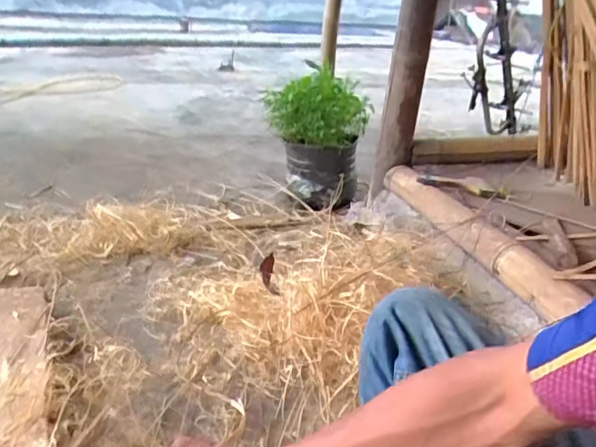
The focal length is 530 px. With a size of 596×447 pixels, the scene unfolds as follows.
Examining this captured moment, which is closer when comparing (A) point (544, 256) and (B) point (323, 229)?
(A) point (544, 256)

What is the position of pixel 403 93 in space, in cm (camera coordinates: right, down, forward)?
(26.8, -32.9, 132.7)

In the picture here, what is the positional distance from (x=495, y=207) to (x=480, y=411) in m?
0.859

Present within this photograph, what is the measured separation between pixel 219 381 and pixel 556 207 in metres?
0.872

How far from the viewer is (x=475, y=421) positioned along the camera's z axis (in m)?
0.373

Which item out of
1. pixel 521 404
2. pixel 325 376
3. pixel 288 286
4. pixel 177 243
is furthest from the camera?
pixel 177 243

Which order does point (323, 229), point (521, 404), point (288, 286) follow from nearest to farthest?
point (521, 404)
point (288, 286)
point (323, 229)

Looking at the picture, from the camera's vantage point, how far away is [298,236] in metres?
1.368

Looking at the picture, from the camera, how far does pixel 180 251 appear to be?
1.261 m

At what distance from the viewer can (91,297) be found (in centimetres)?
111.4

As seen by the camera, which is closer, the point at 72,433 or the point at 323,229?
the point at 72,433

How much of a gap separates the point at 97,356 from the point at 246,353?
265mm

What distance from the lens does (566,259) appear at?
93.5 cm

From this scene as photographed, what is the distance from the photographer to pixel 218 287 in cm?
108.1

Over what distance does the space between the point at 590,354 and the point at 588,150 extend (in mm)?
1101

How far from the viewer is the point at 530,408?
33.0cm

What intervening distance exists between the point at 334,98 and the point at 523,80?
0.542m

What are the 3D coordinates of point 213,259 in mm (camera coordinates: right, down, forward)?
(-200, 86, 1267)

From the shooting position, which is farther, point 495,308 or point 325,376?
point 495,308

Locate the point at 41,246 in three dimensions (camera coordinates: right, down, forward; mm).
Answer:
(-597, 53, 1252)

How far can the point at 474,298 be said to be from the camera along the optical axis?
1.045 metres

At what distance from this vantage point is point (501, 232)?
3.616ft

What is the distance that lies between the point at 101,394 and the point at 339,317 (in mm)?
384
